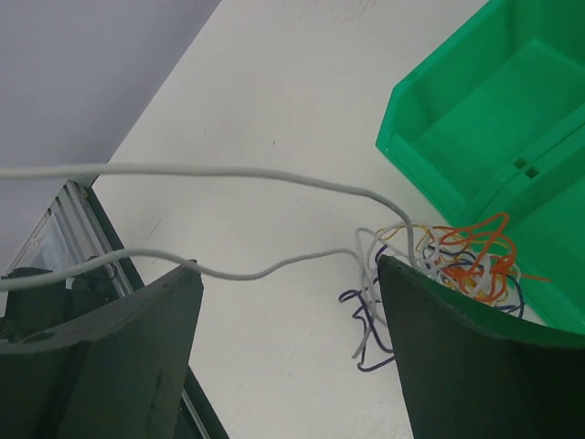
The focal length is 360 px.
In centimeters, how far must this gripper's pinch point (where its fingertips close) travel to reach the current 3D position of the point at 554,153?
19.5

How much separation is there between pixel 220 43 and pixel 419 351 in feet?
1.905

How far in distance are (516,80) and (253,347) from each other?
369 millimetres

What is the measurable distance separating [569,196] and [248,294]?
31.9 centimetres

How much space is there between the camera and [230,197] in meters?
0.464

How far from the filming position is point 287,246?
401 millimetres

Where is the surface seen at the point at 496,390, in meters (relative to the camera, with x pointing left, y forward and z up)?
(-0.038, 0.065, -0.031)

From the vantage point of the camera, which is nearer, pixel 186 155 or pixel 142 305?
pixel 142 305

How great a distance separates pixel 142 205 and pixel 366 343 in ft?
1.325

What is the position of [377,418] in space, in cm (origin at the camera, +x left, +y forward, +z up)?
(-7.4, 31.0, -17.0)

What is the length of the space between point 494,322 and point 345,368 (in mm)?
279

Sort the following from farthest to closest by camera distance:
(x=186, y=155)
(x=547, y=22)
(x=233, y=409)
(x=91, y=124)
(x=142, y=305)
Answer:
(x=91, y=124) > (x=186, y=155) > (x=233, y=409) > (x=547, y=22) > (x=142, y=305)

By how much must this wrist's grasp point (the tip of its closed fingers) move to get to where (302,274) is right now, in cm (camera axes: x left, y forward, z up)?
(-1.0, 23.4, -3.6)

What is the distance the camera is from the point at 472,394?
0.244 feet

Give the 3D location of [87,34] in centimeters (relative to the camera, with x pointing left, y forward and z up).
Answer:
(33.2, 56.8, 30.6)

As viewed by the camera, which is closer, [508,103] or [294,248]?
[508,103]

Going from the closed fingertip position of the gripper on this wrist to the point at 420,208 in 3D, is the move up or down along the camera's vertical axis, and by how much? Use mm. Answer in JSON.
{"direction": "up", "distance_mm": 32}

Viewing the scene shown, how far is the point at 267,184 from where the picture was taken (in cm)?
43.9

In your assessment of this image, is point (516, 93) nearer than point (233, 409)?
Yes

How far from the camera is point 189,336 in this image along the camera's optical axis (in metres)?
0.131

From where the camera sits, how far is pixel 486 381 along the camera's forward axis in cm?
6.9

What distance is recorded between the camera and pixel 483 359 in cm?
7.0

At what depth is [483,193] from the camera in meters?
0.254

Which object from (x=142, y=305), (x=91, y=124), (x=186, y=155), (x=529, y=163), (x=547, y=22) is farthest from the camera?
(x=91, y=124)

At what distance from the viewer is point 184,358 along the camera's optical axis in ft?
0.406

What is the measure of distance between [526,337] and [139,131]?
0.655 m

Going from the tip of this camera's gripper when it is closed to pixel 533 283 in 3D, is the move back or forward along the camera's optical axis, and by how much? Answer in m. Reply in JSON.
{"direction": "forward", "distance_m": 0.097}
